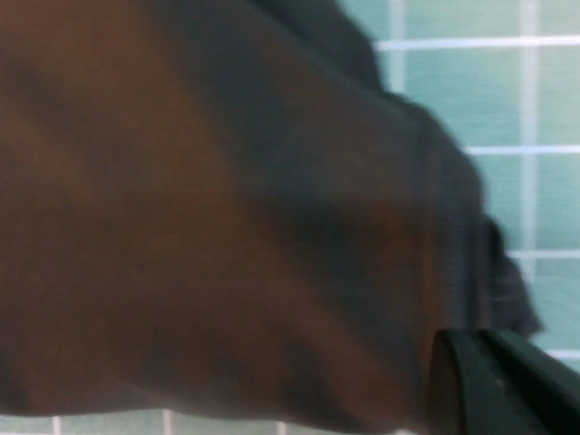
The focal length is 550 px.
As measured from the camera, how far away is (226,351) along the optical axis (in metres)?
0.212

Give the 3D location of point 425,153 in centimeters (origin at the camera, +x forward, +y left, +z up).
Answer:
(20.1, -4.9, 2.3)

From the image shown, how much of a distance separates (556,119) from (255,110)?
0.360ft

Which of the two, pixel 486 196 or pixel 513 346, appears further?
pixel 486 196

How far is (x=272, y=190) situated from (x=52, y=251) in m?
0.088

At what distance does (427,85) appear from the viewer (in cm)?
20.4

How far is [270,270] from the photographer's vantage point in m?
0.206

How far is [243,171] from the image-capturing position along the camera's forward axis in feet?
0.668

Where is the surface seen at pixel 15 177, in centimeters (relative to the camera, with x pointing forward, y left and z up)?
(20.9, 10.5, 1.5)

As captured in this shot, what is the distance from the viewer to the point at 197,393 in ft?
0.708

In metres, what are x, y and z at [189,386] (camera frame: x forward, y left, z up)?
(0.216, 0.040, -0.067)

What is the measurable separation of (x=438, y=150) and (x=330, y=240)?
0.051 metres

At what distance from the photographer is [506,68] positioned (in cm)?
20.3

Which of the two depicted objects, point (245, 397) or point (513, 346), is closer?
point (513, 346)

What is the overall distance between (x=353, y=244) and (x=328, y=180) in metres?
0.025

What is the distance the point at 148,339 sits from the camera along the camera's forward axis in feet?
0.699

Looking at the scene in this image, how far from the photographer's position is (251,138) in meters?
0.203

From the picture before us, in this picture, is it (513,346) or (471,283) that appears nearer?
(513,346)

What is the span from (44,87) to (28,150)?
24mm

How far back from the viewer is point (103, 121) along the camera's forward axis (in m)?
0.205

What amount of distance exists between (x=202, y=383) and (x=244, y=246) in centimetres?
5.8
